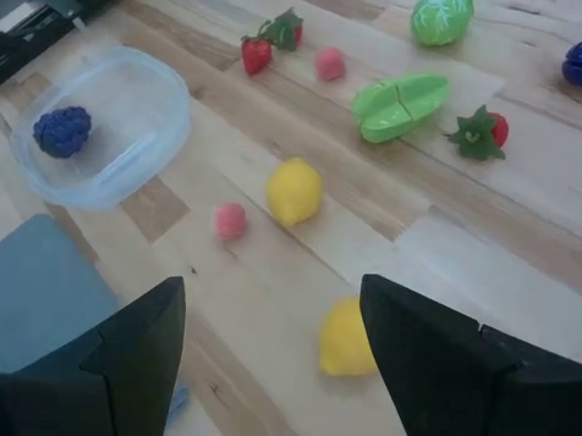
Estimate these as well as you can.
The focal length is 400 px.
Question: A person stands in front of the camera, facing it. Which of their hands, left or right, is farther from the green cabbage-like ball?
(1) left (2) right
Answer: (2) right

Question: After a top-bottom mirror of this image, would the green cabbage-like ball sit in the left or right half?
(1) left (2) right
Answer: (2) right

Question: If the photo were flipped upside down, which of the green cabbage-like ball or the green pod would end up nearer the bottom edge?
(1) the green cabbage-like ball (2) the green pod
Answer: (1) the green cabbage-like ball

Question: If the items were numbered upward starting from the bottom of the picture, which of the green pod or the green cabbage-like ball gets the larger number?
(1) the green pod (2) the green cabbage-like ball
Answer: (2) the green cabbage-like ball

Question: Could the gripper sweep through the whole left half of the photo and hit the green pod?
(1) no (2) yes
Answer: (1) no

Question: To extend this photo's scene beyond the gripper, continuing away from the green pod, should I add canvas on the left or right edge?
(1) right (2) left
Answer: (2) left

